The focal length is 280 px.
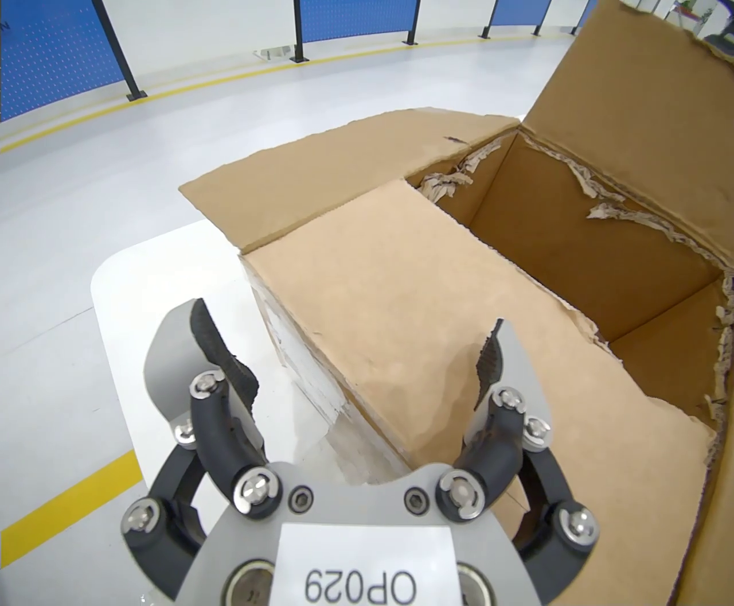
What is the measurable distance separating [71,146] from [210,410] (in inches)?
96.14

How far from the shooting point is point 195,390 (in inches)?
3.02

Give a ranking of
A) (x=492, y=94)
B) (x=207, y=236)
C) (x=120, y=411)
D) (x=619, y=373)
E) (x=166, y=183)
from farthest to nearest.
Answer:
(x=492, y=94) > (x=166, y=183) > (x=120, y=411) > (x=207, y=236) > (x=619, y=373)

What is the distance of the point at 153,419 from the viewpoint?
243 mm

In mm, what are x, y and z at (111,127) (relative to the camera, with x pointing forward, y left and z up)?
(1634, 1582, 1173)

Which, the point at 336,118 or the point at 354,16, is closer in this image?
the point at 336,118

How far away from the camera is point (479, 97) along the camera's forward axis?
224.1 cm

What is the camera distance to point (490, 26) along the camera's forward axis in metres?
3.25

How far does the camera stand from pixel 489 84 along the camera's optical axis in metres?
2.41

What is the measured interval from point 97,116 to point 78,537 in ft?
8.02

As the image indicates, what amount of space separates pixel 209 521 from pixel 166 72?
9.491 feet

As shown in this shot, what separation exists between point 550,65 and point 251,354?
4.69m

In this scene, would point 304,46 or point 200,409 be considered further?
point 304,46

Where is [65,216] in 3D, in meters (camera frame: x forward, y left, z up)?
(1.205, 1.389, 0.446)

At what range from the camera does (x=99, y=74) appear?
5.484 ft

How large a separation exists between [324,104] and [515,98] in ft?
5.63

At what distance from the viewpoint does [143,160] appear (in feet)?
4.82

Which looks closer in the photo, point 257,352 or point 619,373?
point 619,373

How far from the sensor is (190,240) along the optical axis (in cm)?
35.4

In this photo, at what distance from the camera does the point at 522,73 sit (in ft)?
8.83

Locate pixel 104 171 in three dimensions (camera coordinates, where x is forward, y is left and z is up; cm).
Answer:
(139.8, 137.3, 75.0)

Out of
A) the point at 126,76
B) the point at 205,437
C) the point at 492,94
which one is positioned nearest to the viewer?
the point at 205,437

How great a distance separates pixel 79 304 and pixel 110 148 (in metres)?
1.14
